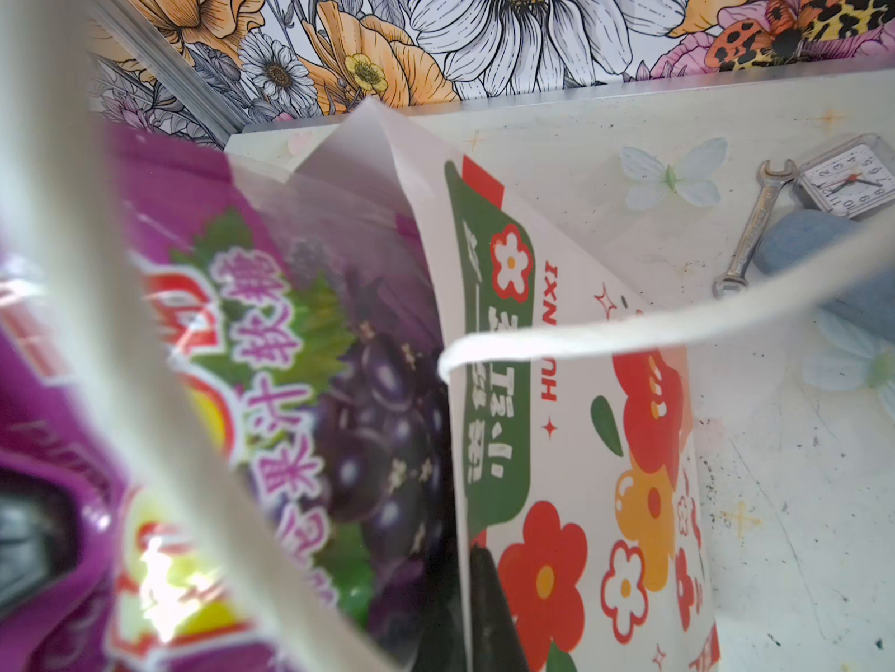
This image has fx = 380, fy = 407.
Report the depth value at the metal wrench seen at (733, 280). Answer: Roughly 34.7cm from the viewpoint.
